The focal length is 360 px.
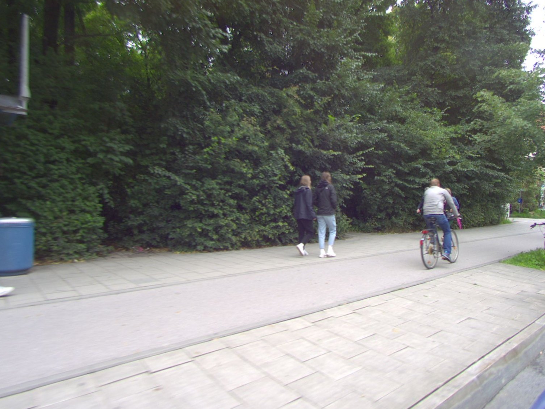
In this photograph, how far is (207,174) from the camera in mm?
8635

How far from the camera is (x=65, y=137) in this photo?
6.98 metres

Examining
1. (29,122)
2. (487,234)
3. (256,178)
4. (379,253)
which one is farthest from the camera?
(487,234)

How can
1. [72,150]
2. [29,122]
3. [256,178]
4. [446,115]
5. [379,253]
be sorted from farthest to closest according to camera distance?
1. [446,115]
2. [256,178]
3. [379,253]
4. [72,150]
5. [29,122]

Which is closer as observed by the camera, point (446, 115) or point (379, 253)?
point (379, 253)

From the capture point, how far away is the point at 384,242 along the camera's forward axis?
33.7 ft

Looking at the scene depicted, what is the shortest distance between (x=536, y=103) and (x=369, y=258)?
4940 millimetres

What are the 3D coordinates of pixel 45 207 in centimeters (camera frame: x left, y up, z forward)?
(420, -6, 666)

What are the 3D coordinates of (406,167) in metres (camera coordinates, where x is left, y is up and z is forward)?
(-5.14, 1.38, 13.80)

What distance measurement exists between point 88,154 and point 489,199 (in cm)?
1856

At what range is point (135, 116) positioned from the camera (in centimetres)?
908

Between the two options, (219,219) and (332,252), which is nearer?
(332,252)

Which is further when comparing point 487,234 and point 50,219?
point 487,234

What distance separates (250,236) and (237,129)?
253cm

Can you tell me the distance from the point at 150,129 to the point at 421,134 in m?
10.0

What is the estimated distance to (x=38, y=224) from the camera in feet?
21.7

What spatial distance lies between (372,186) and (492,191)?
10.0 metres

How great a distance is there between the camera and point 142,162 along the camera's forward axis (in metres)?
8.24

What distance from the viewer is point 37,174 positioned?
6776 mm

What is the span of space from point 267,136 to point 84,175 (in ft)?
14.9

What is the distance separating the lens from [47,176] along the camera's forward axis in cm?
681

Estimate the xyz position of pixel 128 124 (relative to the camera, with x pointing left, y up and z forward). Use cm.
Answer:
(343, 183, 857)

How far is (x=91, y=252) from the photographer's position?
24.1ft
